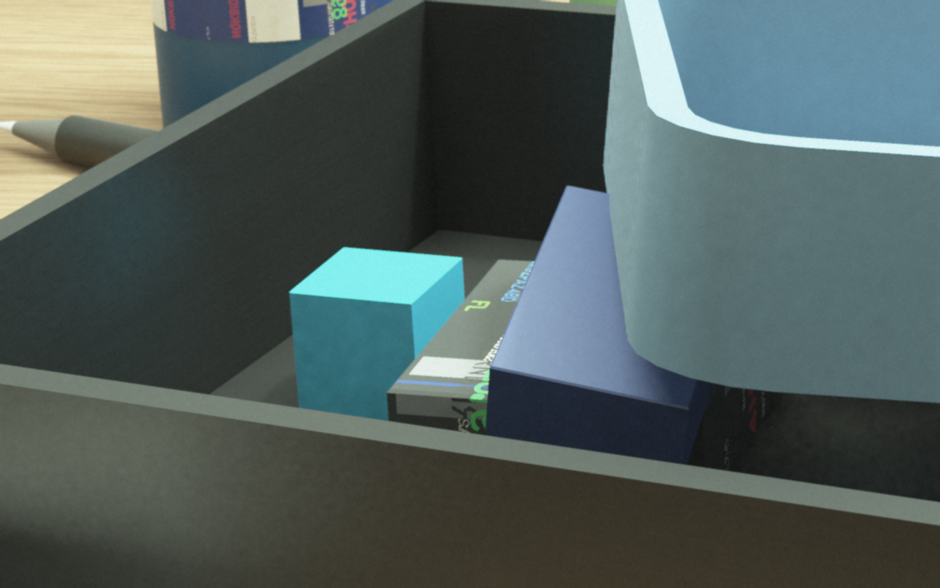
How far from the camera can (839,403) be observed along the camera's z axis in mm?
740

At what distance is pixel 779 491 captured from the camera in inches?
20.56

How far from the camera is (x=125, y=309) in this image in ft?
2.384

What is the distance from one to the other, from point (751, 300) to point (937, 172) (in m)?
0.043

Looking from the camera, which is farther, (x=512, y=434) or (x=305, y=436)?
(x=512, y=434)

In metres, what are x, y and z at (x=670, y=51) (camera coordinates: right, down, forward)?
(0.043, -0.052, 0.625)

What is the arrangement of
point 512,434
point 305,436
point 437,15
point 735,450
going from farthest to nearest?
point 437,15, point 735,450, point 512,434, point 305,436

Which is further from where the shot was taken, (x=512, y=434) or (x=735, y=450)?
(x=735, y=450)

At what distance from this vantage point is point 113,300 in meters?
0.721

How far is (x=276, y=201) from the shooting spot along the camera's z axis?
78.9 centimetres

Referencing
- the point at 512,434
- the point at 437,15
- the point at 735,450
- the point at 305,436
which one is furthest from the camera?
the point at 437,15

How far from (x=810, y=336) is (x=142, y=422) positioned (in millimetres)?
134

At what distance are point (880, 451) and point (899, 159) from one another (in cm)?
17.7

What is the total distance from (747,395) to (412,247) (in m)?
0.181

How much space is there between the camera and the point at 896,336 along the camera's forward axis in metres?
0.556

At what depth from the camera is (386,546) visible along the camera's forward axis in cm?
56.2

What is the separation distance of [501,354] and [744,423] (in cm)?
9.3

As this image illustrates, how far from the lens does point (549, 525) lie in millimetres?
543

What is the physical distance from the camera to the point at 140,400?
579 millimetres

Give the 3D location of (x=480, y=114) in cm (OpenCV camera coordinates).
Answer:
(0.3, -5.3, 86.0)

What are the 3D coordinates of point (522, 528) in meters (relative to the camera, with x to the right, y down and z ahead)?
(0.010, 0.044, 0.546)

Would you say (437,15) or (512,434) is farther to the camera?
(437,15)
